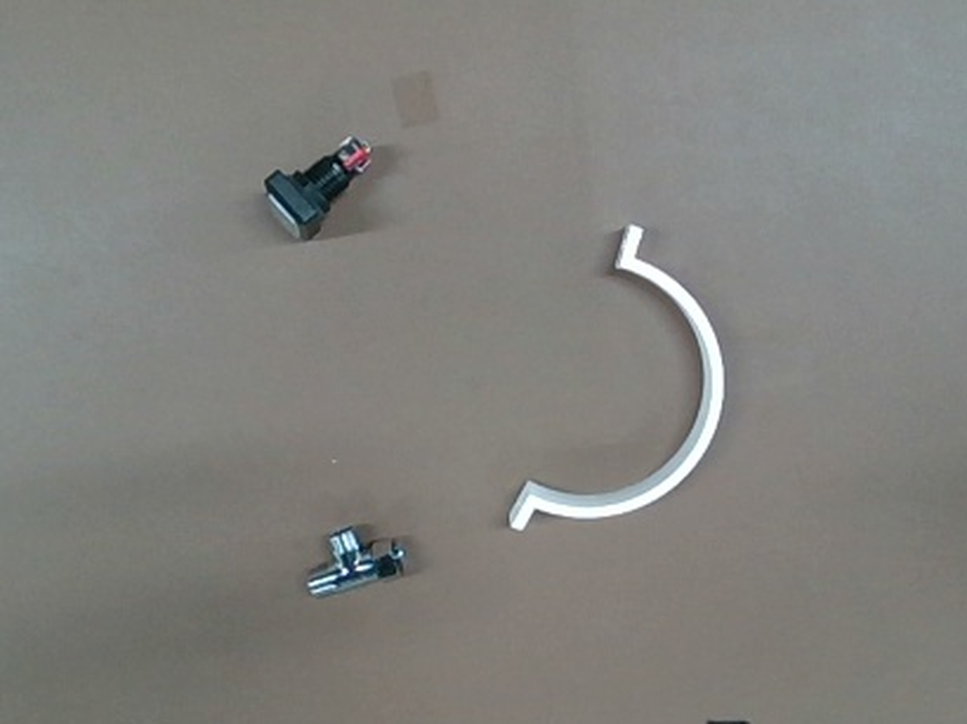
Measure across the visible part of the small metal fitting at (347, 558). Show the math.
Physical size ~ 5.7 cm
Opposite edges: (314, 568), (400, 543)
Apparent size = sqrt((400 - 314)**2 + (568 - 543)**2) = 90 px
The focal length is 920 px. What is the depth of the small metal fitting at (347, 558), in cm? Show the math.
Depth = focal length * physical size / apparent size = 920 * 5.7 / 90 = 58.3 cm
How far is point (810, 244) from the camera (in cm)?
54.3
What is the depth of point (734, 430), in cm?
55.9
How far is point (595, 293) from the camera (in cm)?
54.7
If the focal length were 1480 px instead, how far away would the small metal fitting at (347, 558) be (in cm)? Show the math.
Depth = focal length * physical size / apparent size = 1480 * 5.7 / 90 = 93.7 cm
